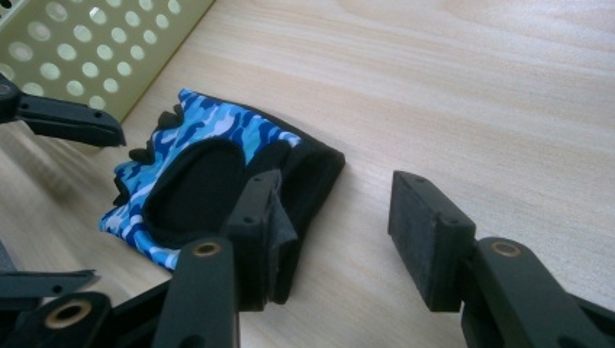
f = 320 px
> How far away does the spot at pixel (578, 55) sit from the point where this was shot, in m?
~0.127 metres
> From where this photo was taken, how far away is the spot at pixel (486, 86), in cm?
~13.7 centimetres
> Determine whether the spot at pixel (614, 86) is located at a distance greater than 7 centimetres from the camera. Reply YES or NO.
YES
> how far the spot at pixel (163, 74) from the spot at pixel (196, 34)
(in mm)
~42 millimetres
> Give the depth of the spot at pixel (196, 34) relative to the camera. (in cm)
~24.7 centimetres
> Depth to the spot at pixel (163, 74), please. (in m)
~0.240 metres
